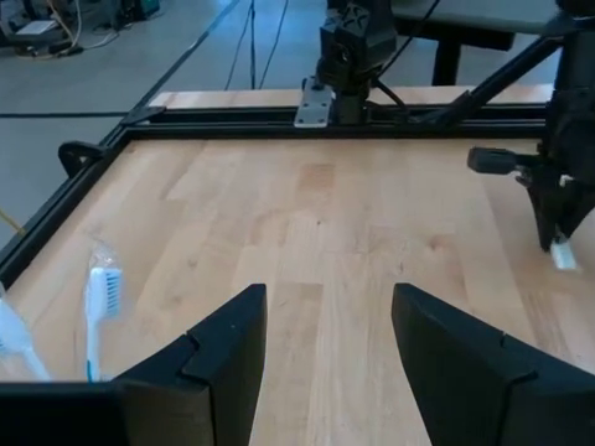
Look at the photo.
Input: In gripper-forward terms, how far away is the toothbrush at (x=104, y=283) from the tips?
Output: 96 millimetres along the approach axis.
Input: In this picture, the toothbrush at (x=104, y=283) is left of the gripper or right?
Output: I'm going with left.
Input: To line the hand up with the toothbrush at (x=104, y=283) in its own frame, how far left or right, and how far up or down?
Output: You'd move 111 millimetres left and 47 millimetres down.
